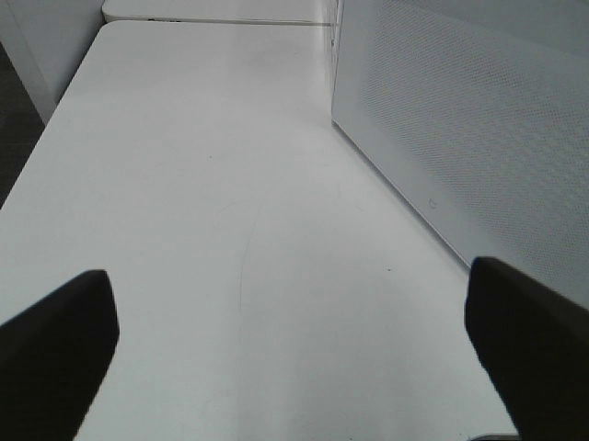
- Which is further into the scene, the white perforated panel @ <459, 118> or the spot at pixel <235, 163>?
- the spot at pixel <235, 163>
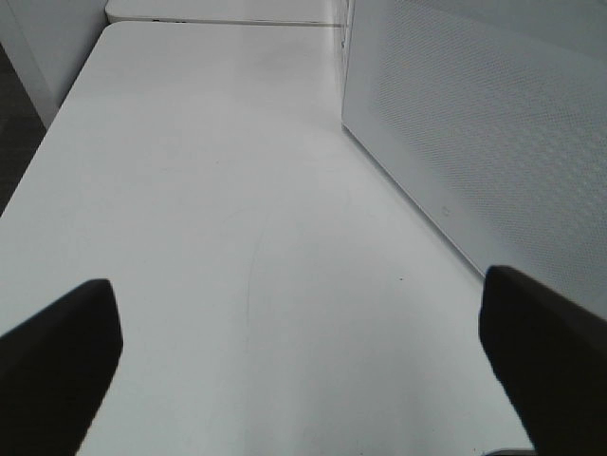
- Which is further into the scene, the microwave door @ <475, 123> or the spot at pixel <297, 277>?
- the spot at pixel <297, 277>
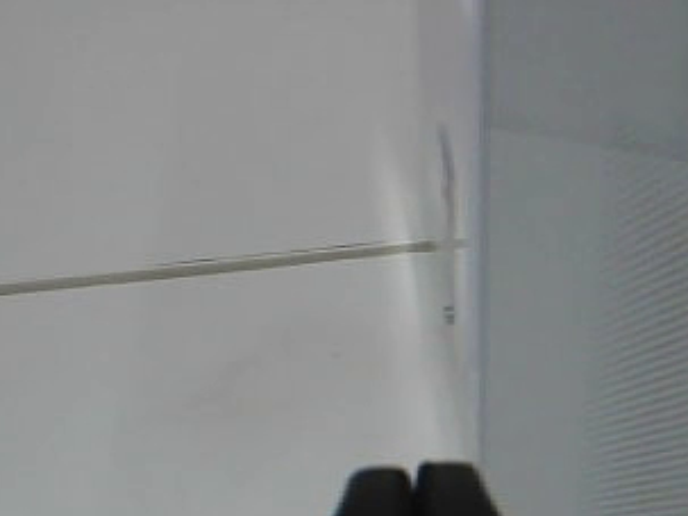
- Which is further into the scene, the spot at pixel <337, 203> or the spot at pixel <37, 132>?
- the spot at pixel <37, 132>
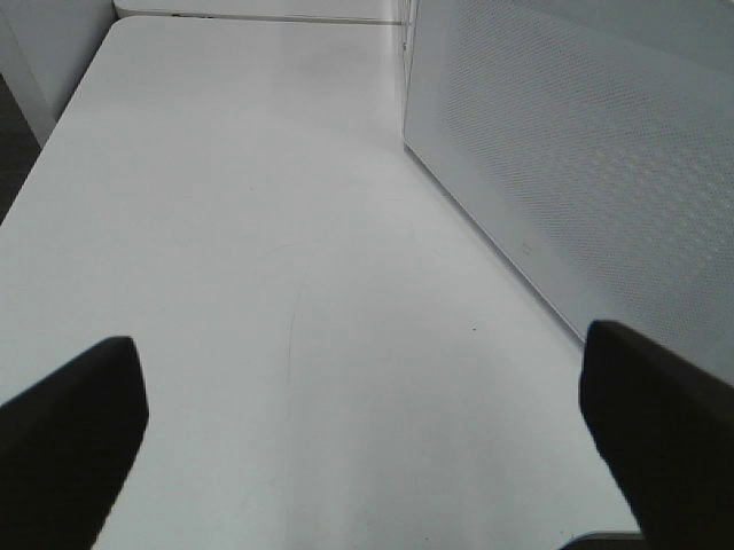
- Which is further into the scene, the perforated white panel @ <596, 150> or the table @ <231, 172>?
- the table
